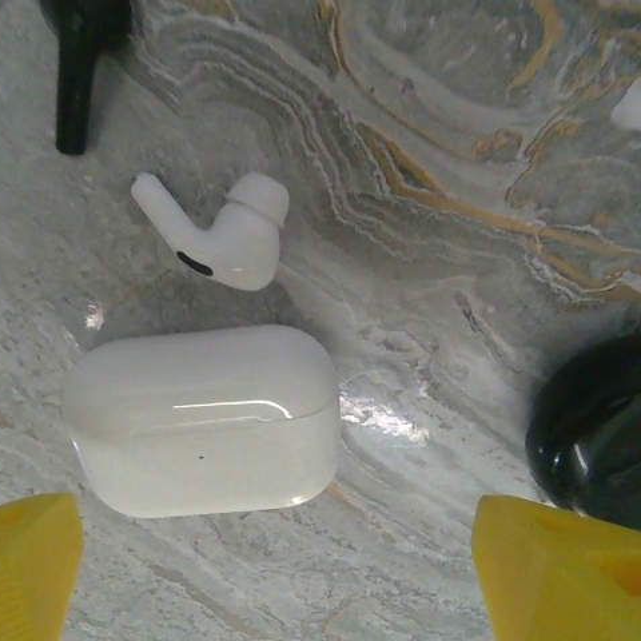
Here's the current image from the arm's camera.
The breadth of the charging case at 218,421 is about 4 centimeters.
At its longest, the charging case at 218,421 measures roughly 6 centimeters.
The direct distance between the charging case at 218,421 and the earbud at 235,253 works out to 4 centimeters.
